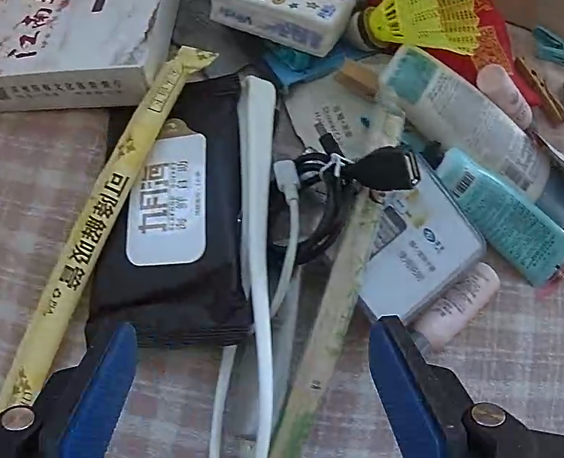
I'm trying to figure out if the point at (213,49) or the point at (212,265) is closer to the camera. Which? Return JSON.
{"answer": "point at (212,265)"}
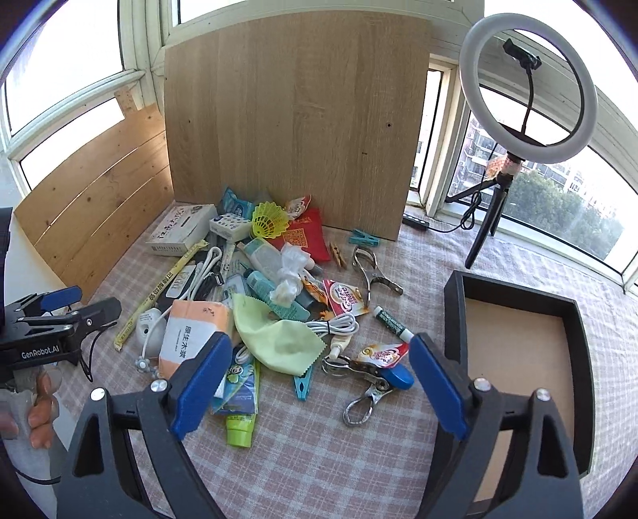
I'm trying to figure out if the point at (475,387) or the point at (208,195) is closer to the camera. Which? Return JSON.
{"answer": "point at (475,387)"}
